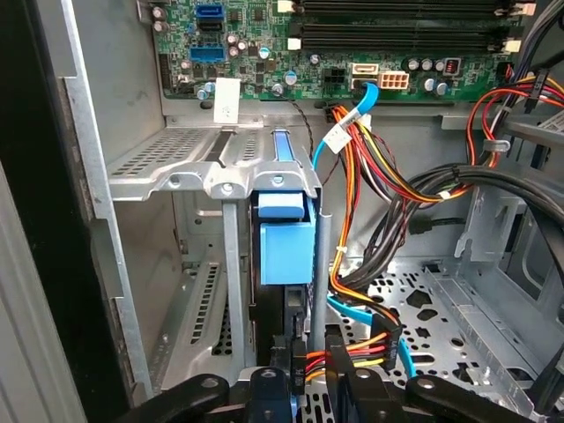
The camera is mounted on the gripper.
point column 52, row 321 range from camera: 12.4 cm
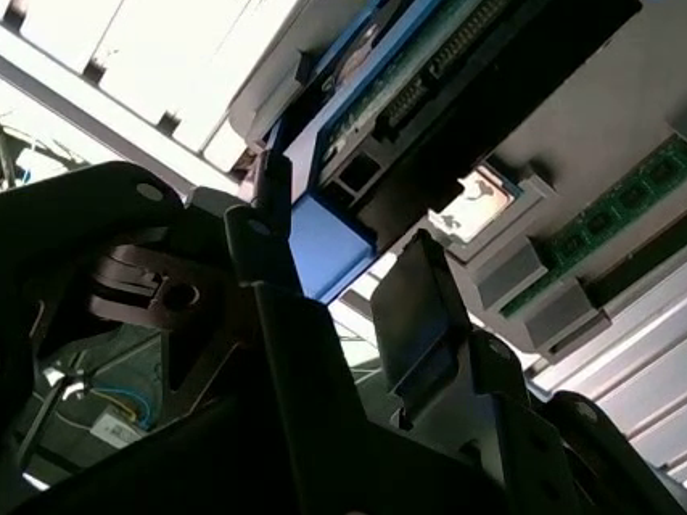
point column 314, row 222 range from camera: 13.9 cm
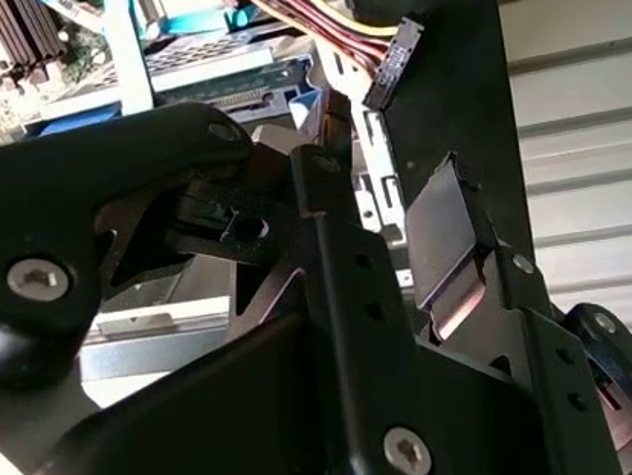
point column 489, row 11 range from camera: 14.5 cm
